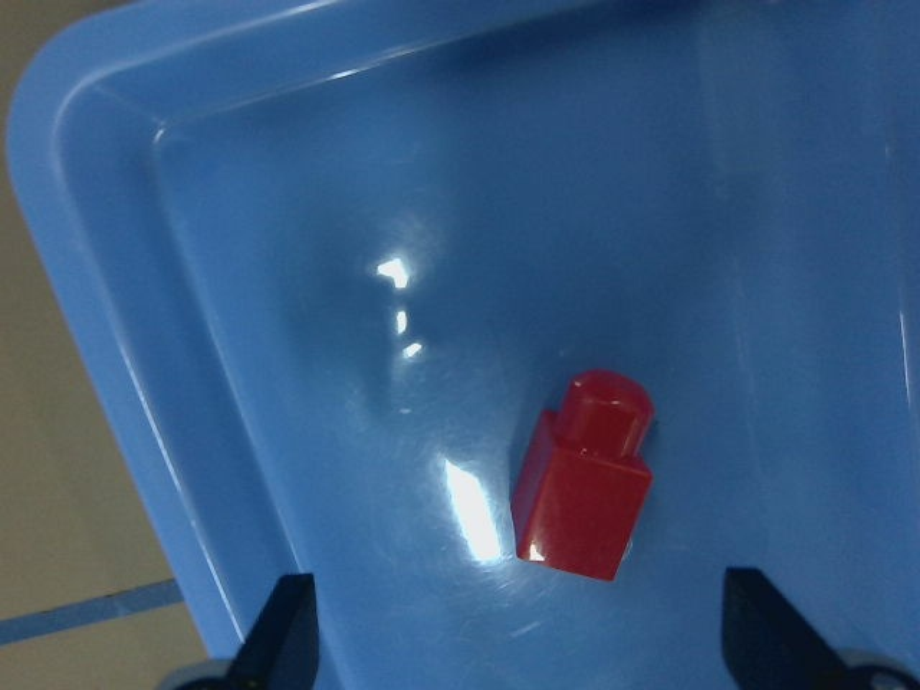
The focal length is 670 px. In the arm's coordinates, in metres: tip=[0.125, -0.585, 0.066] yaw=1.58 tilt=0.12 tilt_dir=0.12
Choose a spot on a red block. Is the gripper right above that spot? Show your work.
Red block: at (585, 480)
Going straight down, the gripper lands at: (499, 473)
Gap right in the image ≈ 0.023 m
Gap up in the image ≈ 0.011 m
Image right, in the arm's axes = (cos(yaw), sin(yaw)) = (cos(1.58), sin(1.58)) = (-0.009, 1.000)
Image up, in the arm's axes = (-sin(yaw), cos(yaw)) = (-1.000, -0.009)
Move = gap right × image right + gap up × image up = 0.023 × (-0.009, 1.000) + 0.011 × (-1.000, -0.009) = (-0.011, 0.023) m
New position = tip + move = (0.125, -0.585) + (-0.011, 0.023) = (0.114, -0.562) m
Distance to move = √((-0.011)² + 0.023²) = 0.025 m
Lined up (within 0.02 m)? 0.025 ≥ 0.02, so no
